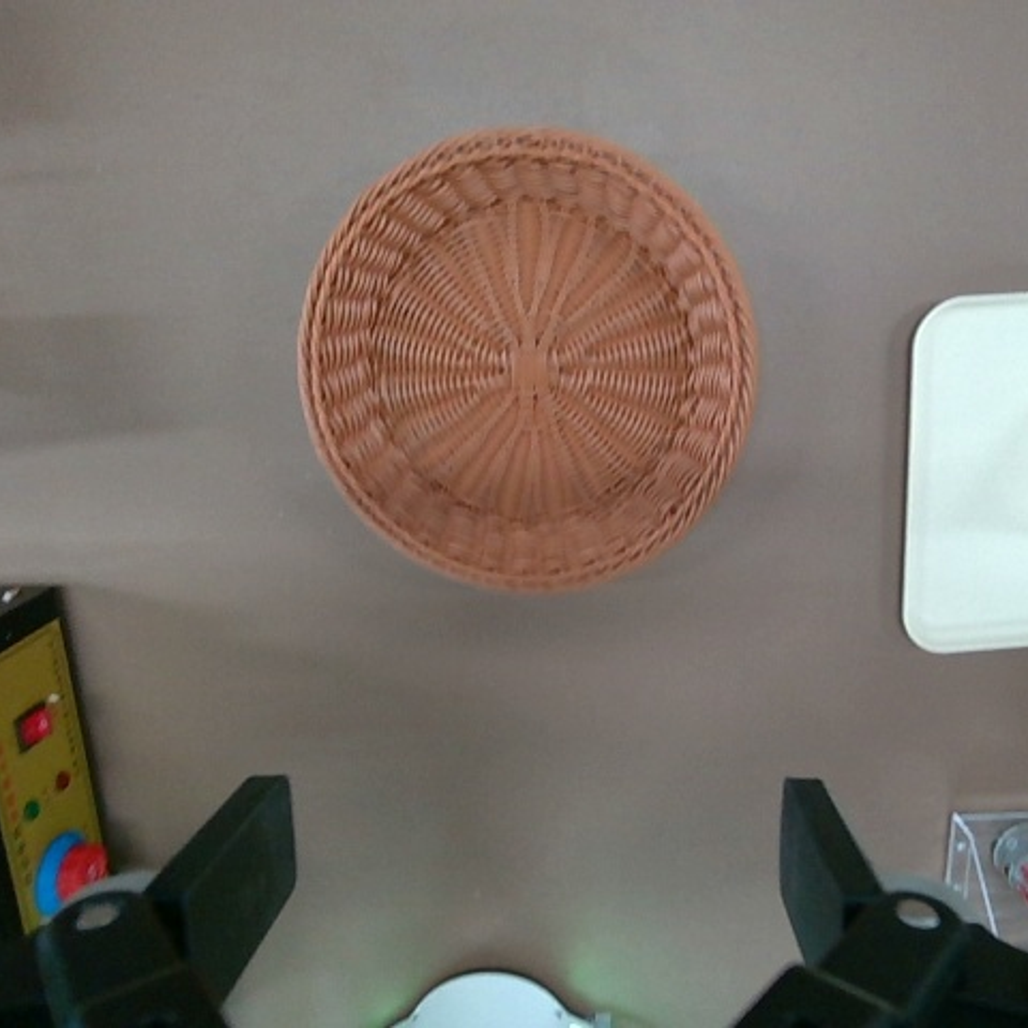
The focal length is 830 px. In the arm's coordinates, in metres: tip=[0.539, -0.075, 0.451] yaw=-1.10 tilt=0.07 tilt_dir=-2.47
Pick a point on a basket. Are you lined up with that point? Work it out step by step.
Basket: at (530, 354)
Spot straight below the gripper: (575, 454)
Offset right in the image ≈ -0.029 m
Offset up in the image ≈ 0.070 m
Image right, in the arm's axes = (cos(yaw), sin(yaw)) = (cos(-1.10), sin(-1.10)) = (0.454, -0.891)
Image up, in the arm's axes = (-sin(yaw), cos(yaw)) = (0.891, 0.454)
Move = offset right × image right + offset up × image up = -0.029 × (0.454, -0.891) + 0.070 × (0.891, 0.454) = (0.049, 0.058) m
Target = tip + move = (0.539, -0.075) + (0.049, 0.058) = (0.588, -0.017) m
Length of the move = √(0.049² + 0.058²) = 0.076 m
Lined up (within 0.02 m)? 0.076 ≥ 0.02, so no
